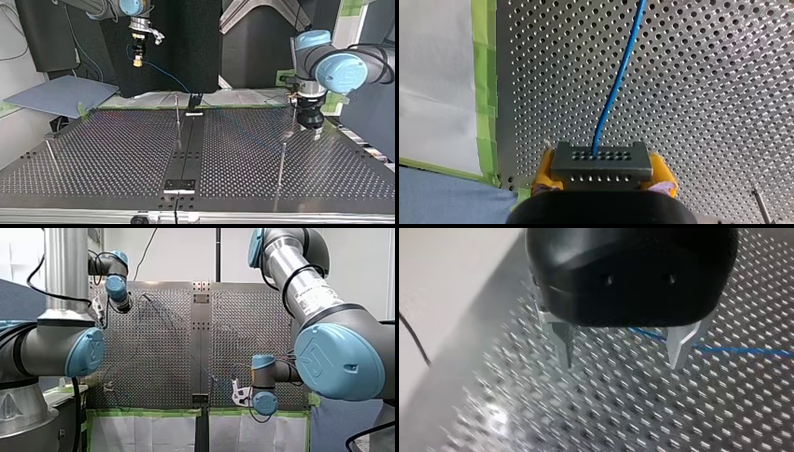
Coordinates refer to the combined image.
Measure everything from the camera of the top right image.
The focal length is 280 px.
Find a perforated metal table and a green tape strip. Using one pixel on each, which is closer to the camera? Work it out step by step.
Perforated metal table: pixel (701, 70), depth: about 45.1 cm
Green tape strip: pixel (485, 93), depth: about 53.7 cm
Compare the depths: 45.1 < 53.7
Closer: perforated metal table
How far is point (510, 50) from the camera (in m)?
0.476
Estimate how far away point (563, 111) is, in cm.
53.4
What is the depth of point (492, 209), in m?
0.717
